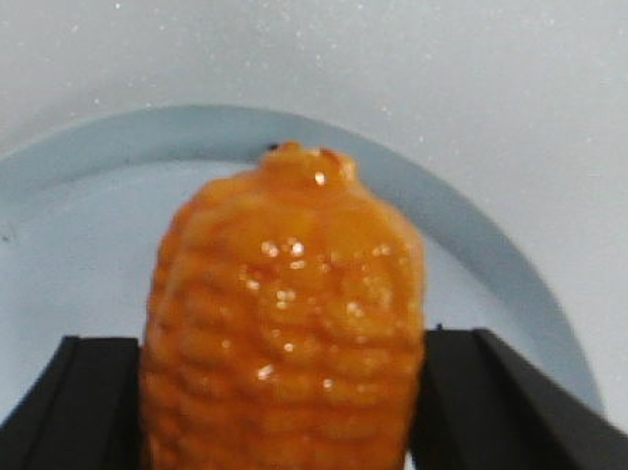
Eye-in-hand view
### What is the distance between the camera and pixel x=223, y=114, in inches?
6.8

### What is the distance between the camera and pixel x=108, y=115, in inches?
6.7

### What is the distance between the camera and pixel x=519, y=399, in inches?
3.8

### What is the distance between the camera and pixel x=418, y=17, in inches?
7.0

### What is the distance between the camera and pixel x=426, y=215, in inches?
7.0

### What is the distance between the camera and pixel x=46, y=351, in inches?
6.8

